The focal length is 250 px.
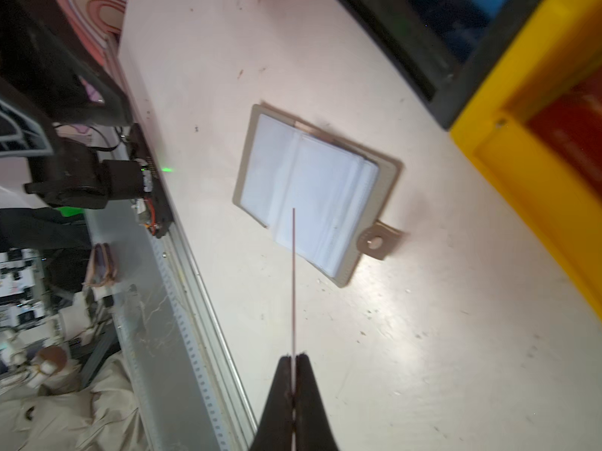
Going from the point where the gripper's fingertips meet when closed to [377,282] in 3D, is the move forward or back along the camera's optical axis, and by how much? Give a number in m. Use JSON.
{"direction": "forward", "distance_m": 0.105}

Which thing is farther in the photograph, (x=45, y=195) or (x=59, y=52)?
(x=45, y=195)

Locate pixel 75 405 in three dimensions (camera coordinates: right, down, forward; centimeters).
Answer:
(-68.9, 51.6, 75.9)

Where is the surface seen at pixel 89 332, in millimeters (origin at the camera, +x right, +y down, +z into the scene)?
(-748, 354, 879)

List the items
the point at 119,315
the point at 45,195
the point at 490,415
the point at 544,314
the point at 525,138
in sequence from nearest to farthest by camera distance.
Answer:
the point at 525,138 < the point at 544,314 < the point at 490,415 < the point at 45,195 < the point at 119,315

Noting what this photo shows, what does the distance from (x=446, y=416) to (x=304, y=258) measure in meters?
0.148

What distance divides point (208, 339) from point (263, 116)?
32.1cm

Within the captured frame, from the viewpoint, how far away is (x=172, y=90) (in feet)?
1.203

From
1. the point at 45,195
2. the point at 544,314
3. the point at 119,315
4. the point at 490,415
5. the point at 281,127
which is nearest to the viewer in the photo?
the point at 544,314

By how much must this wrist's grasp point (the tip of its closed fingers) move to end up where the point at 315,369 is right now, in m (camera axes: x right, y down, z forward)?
(0.017, 0.084, 0.159)

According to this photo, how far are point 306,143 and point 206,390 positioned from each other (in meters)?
0.407

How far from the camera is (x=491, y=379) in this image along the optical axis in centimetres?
15.9

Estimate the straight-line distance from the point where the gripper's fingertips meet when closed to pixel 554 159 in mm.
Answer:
123

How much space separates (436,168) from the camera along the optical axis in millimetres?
163

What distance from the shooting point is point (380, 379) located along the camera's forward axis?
20.8 centimetres

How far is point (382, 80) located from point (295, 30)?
0.096 m

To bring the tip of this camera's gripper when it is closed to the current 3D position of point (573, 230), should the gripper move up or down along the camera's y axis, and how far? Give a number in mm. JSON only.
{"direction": "up", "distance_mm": 49}

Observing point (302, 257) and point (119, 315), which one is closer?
point (302, 257)

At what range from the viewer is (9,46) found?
0.442ft

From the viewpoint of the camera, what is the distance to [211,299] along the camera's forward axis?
1.214 feet

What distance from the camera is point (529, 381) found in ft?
0.485

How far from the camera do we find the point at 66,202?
33.8 centimetres

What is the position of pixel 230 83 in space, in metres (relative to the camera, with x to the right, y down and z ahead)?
(-0.080, -0.149, 0.282)

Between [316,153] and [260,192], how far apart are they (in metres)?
0.081

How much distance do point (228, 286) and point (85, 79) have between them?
0.851 ft

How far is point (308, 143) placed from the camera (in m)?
0.210
